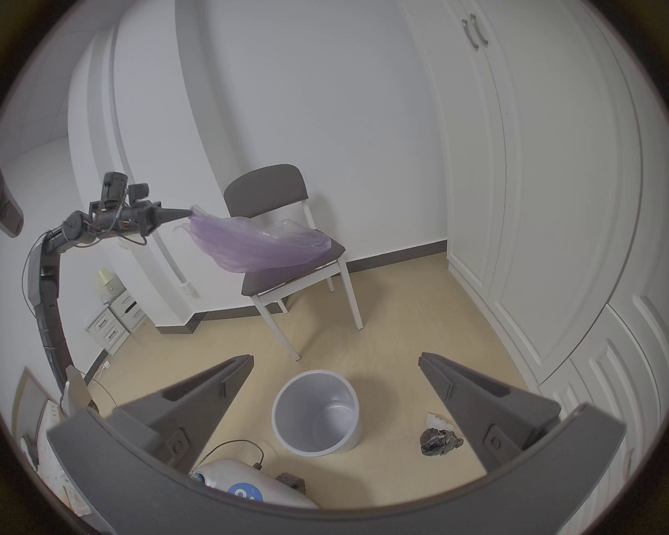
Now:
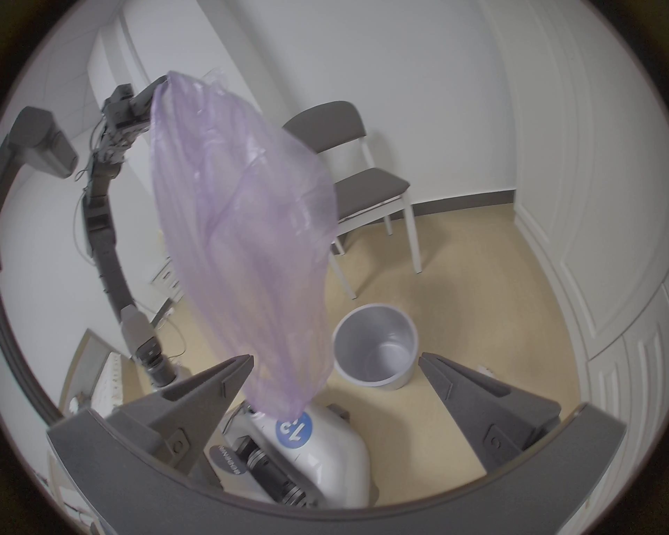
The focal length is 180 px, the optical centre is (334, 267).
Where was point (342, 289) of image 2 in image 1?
[285, 350]
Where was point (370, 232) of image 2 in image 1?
[312, 290]
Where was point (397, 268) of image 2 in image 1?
[339, 325]
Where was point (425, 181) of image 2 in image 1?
[364, 237]
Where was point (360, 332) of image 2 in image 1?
[303, 397]
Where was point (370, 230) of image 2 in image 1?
[312, 289]
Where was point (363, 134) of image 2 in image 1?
[305, 197]
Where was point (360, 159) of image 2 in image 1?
[302, 220]
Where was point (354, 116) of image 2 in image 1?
[298, 179]
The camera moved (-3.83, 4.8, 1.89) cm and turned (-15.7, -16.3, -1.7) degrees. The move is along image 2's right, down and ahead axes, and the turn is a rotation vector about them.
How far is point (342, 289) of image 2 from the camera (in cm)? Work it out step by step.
In image 1: (285, 350)
Lens distortion: small
With the camera's turn undone = (285, 350) rotated by (15.7, 16.3, 1.7) degrees = (338, 293)
Parallax in x = 338 - 342 = -4 px, too small to triangulate
Depth by eye ≈ 93.8 cm
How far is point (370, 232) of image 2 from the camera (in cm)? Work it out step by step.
In image 1: (312, 290)
Lens distortion: small
With the camera's turn undone = (312, 290) rotated by (15.7, 16.3, 1.7) degrees = (364, 240)
Parallax in y = 240 - 232 = 8 px, too small to triangulate
Depth by eye ≈ 119.7 cm
